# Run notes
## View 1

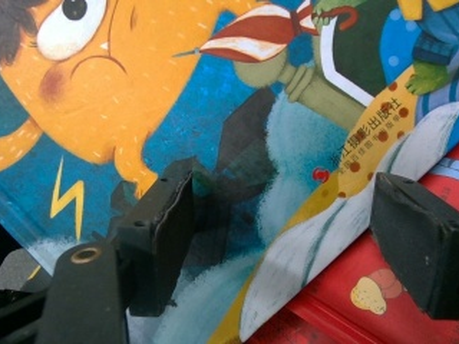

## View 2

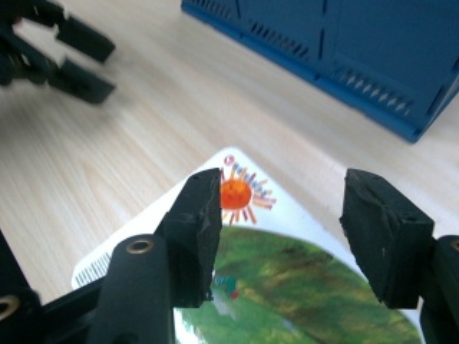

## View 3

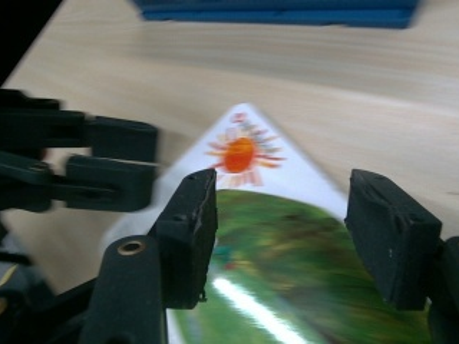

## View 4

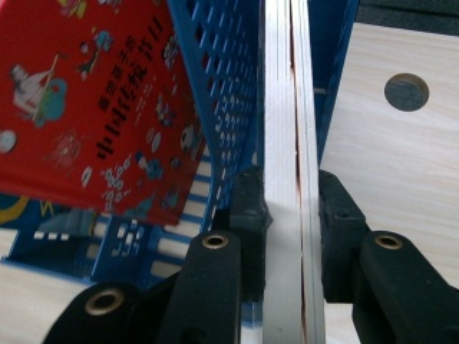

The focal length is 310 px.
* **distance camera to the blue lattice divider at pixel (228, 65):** 9.6 inches.
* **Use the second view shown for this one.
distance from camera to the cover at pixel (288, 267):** 6.5 inches.
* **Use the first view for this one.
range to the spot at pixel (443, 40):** 4.3 inches.
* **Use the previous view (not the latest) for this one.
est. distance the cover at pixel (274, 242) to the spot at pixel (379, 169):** 2.3 inches.
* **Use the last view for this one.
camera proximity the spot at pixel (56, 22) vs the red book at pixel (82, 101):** The spot at pixel (56, 22).
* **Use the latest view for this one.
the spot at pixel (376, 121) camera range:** 13.5 inches.
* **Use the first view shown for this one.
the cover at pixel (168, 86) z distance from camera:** 5.2 inches.
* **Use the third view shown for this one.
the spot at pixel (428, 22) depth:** 6.0 inches.
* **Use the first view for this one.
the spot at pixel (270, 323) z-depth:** 4.8 inches.
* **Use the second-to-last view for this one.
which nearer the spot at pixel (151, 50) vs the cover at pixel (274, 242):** The cover at pixel (274, 242).
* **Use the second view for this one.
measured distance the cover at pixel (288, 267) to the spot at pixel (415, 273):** 4.0 inches.
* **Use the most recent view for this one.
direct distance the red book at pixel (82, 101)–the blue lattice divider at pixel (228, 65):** 4.4 inches.
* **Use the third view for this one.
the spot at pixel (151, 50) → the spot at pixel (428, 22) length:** 8.6 inches.
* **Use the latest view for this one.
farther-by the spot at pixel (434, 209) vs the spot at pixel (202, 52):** 4.4 inches.
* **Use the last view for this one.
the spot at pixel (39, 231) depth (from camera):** 11.8 inches.
